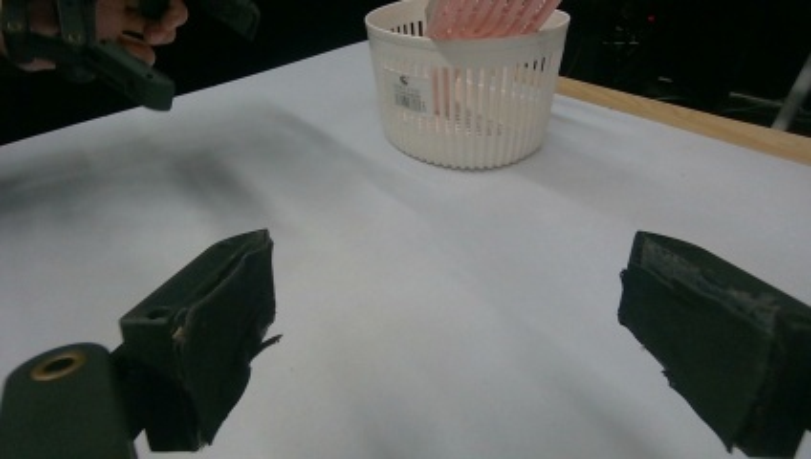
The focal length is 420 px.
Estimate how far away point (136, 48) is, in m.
0.276
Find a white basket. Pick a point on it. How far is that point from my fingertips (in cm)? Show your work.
Where the fingertips would meet: at (437, 253), depth ≈ 11.2 cm
White basket: at (465, 90), depth ≈ 28.6 cm
Ahead = object depth − fingertip depth = 28.6 − 11.2 = 17.4 cm
Right of the fingertips ≈ 3.3 cm
Down from the fingertips ≈ -10.2 cm
Straight-line distance = √(ahead² + right² + down²) = √(17.4² + 3.3² + (-10.2)²) = 20.4 cm
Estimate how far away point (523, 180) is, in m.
0.317
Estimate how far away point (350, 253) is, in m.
0.266
